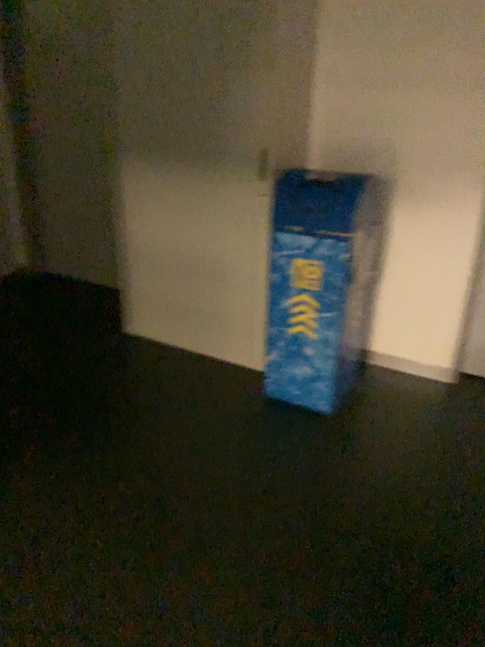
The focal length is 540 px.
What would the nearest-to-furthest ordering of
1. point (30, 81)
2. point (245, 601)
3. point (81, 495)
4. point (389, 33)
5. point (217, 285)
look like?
point (245, 601), point (81, 495), point (389, 33), point (217, 285), point (30, 81)

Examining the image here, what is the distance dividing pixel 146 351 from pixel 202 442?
3.06 feet

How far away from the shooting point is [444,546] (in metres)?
1.85

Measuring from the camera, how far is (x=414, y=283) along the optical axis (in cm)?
282

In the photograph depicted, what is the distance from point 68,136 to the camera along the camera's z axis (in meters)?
3.83

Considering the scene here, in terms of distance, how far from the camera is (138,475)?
83.9 inches

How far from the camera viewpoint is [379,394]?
9.07ft

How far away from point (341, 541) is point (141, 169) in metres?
2.07

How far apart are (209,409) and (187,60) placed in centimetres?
165

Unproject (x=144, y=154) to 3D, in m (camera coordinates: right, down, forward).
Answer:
(-0.51, -0.85, 2.87)

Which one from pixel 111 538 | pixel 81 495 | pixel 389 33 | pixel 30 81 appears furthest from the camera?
pixel 30 81

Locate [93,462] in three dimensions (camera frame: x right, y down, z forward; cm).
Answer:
(-60, 59, 220)

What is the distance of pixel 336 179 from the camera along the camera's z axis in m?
2.27

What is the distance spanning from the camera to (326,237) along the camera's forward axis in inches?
90.2

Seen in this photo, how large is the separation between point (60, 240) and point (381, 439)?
294cm

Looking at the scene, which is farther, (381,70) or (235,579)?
(381,70)

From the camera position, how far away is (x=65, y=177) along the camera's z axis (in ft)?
13.0

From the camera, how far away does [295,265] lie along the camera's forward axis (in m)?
2.39

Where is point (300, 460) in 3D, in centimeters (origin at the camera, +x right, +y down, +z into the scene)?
(25, 59, 226)

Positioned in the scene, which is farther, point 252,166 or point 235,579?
point 252,166

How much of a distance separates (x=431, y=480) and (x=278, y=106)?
1.75 metres

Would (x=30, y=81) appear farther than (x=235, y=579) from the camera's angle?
Yes

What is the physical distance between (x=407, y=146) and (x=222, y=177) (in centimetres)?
90
